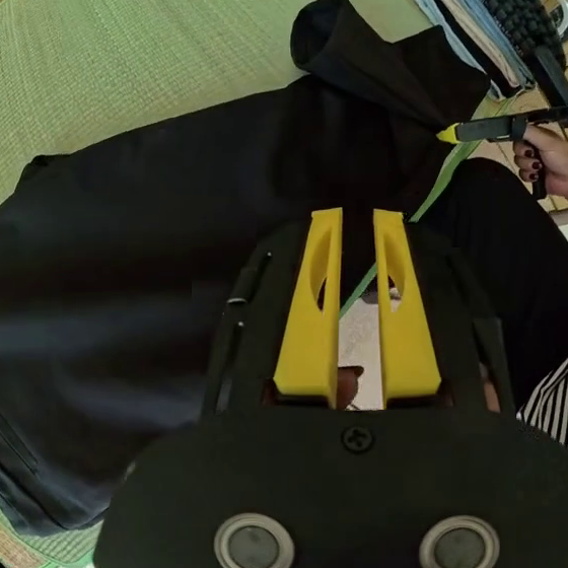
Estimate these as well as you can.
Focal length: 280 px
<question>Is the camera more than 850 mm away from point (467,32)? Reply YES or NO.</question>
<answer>NO</answer>
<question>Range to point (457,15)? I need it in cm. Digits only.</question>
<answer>38.5</answer>
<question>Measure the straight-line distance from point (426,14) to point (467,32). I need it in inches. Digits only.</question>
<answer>4.9</answer>
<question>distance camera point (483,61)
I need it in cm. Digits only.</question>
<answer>42.7</answer>
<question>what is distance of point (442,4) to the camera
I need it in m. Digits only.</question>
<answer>0.394</answer>
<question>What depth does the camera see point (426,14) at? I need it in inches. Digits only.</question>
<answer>17.3</answer>
